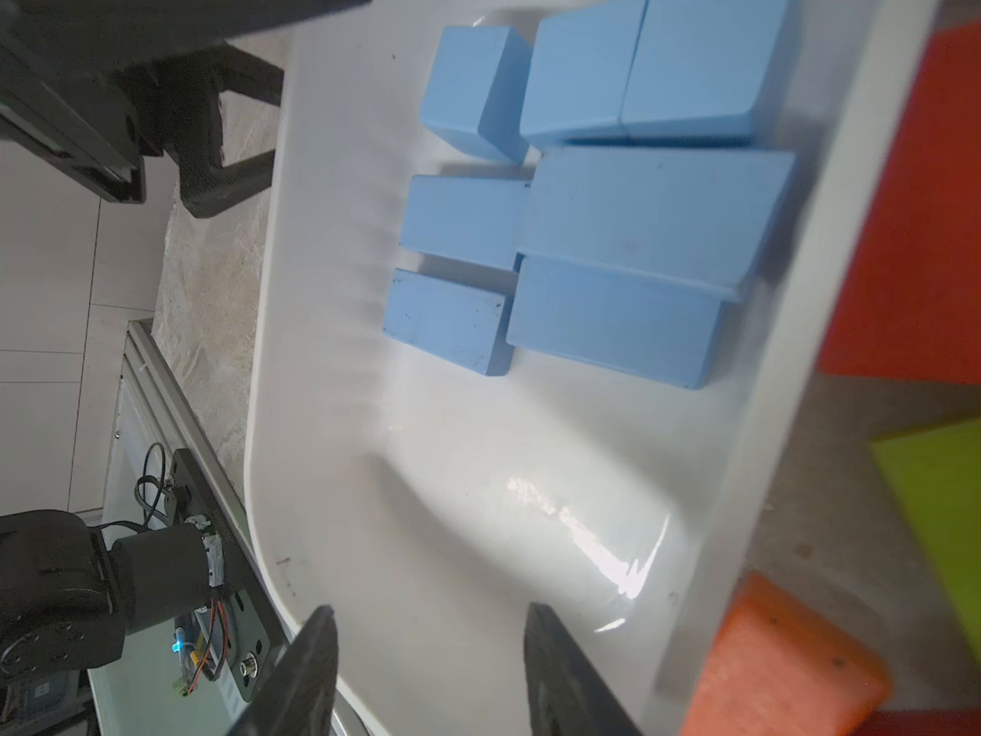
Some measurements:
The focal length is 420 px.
Q: On which side, left or right, of the fingers is the blue block at column 672, row 215?
A: Right
Q: Lateral shift needed to align the end effector with the blue cube at column 718, row 49? No need to be exact.
A: Right 0.07 m
Q: According to the camera on the gripper, do we move up or down to point at the blue cube at column 718, row 49?
A: Up
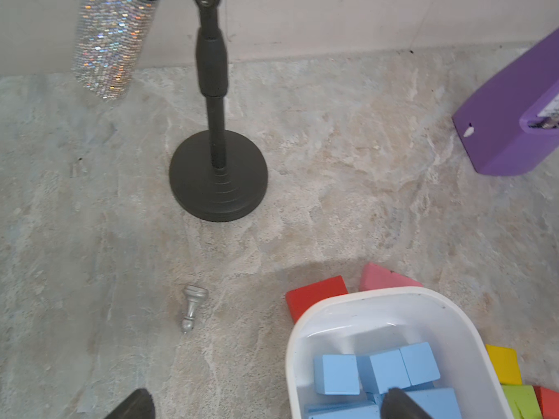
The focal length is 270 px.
Q: On which side, left or right, of the fingers is the white bin at column 367, row 322?
A: Right
Q: Lateral shift needed to align the end effector with the yellow cube at column 501, row 355? No need to be exact.
A: Right 0.21 m
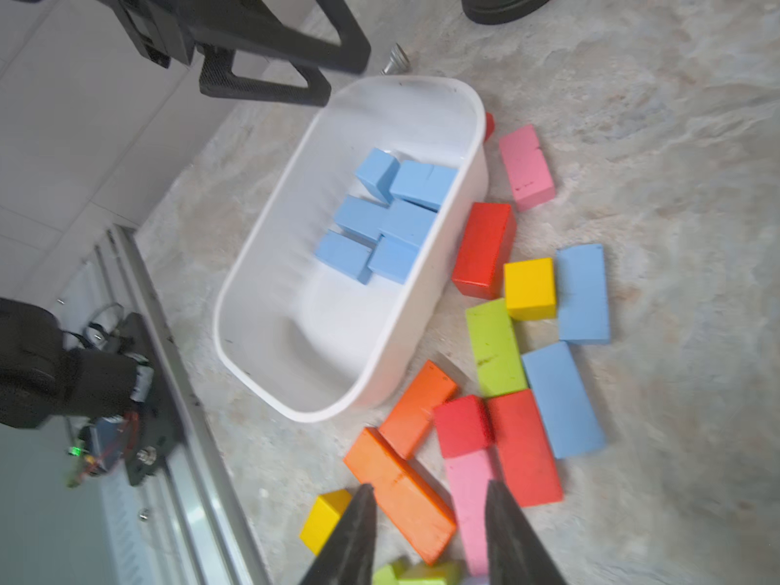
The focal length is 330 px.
Q: On which side, left or right, of the fingers is the green brick at column 501, row 376?
A: Right
Q: Lateral shift needed to align the end effector with the white tray at column 316, row 338? No need to be exact.
A: Left 0.11 m
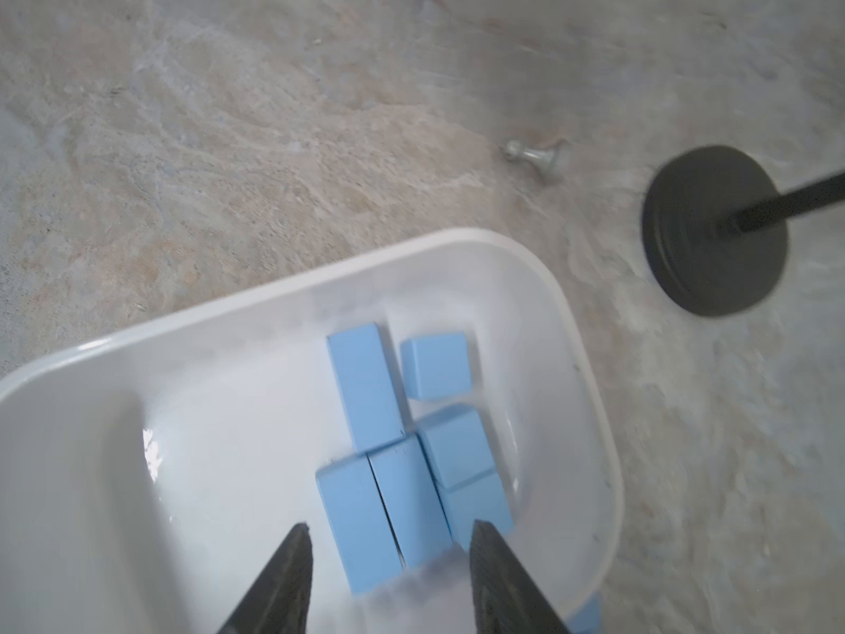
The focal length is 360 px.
Q: On which side, left or right, of the fingers is the blue block at column 414, row 511?
A: Right
Q: Lateral shift needed to align the end effector with the white tray at column 69, row 547? No need to be exact.
A: Left 0.14 m
